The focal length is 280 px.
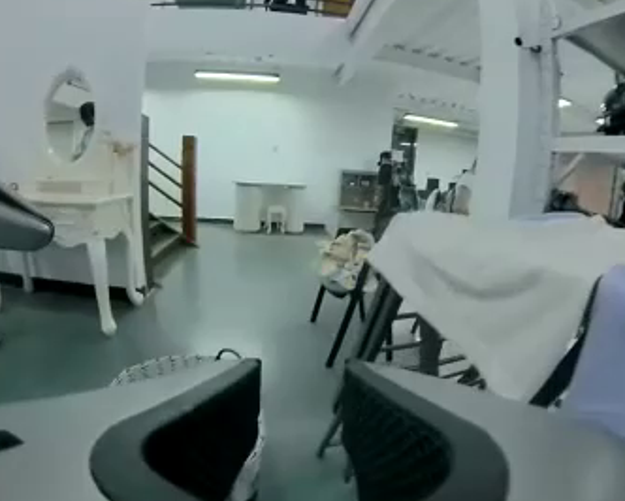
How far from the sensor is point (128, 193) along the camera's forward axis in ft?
5.301

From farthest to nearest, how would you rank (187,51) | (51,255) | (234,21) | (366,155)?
1. (366,155)
2. (187,51)
3. (234,21)
4. (51,255)

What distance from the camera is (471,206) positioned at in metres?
1.101

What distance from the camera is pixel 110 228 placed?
142.4 centimetres

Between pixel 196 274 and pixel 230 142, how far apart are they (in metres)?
2.545

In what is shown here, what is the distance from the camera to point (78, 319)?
1.464 meters

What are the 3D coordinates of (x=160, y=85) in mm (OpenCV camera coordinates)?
(-2401, -2553, 3706)

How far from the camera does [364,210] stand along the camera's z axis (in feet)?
14.891

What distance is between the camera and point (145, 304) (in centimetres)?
180.0

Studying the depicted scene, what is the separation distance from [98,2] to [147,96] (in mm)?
2871

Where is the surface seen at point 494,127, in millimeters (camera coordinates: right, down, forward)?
(708, -463, 930)

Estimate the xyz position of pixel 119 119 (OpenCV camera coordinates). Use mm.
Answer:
(-1243, -815, 1492)

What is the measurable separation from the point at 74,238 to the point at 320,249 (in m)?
1.358

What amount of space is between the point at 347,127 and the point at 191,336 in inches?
153.05

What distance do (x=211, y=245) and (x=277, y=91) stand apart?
2.618 meters

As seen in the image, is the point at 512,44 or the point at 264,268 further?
the point at 264,268

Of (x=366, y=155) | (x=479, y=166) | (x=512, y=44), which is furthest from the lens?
(x=366, y=155)

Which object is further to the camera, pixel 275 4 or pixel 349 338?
pixel 275 4

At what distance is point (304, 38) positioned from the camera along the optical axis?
2.833 meters

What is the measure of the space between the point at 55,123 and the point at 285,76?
3.435 meters

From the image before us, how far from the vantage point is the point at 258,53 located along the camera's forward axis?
3.236m

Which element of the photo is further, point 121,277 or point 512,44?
point 121,277

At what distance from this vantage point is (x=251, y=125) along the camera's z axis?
4083 millimetres
